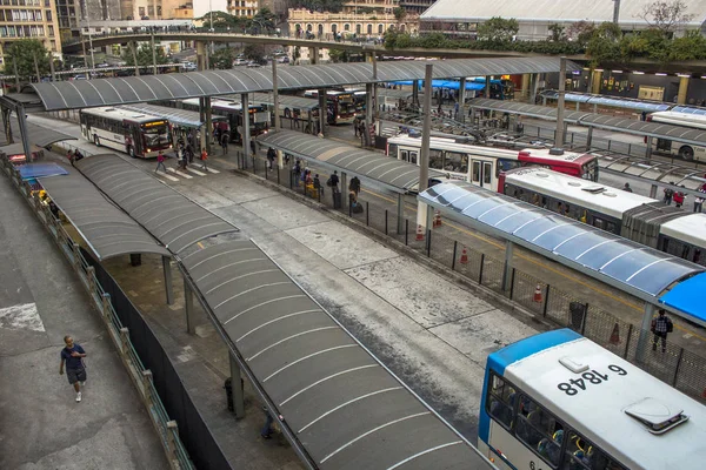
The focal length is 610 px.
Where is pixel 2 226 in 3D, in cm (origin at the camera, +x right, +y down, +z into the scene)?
(-1253, -32, 2191)

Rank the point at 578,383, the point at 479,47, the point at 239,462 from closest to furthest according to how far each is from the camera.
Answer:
1. the point at 578,383
2. the point at 239,462
3. the point at 479,47

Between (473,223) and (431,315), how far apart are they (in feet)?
12.2

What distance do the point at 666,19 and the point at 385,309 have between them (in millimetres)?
58817

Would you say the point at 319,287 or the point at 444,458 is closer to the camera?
the point at 444,458

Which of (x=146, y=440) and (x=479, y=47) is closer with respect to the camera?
(x=146, y=440)

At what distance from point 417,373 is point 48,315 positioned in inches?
375

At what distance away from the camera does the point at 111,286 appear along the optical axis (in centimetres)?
1453

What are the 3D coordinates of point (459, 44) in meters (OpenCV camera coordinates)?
(12.95, -23.26, 74.44)

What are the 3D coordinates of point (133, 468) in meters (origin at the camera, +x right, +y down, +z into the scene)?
(-3.67, 3.91, 10.23)

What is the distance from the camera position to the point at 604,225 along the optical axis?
21.7 meters

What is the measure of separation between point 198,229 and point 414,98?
40.0m

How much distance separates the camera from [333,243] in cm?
2561

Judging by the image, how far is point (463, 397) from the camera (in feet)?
49.7

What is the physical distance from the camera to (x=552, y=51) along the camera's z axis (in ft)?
212

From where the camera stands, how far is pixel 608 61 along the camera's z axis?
194 feet

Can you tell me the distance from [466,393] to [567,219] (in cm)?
753

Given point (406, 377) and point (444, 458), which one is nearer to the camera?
point (444, 458)

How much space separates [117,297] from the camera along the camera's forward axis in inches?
562

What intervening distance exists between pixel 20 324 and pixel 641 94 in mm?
59463

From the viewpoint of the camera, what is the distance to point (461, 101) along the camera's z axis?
4978cm

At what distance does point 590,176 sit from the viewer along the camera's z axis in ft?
93.8

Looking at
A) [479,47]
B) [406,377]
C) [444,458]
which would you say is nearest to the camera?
[444,458]
